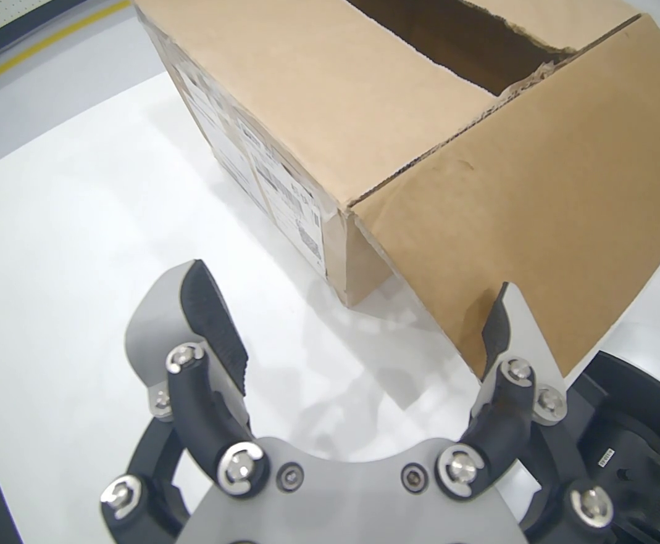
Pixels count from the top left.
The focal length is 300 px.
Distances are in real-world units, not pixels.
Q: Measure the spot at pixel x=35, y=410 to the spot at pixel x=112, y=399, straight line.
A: 0.072 meters
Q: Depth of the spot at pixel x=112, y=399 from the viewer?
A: 0.258 meters
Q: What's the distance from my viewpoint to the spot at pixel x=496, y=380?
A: 0.078 meters
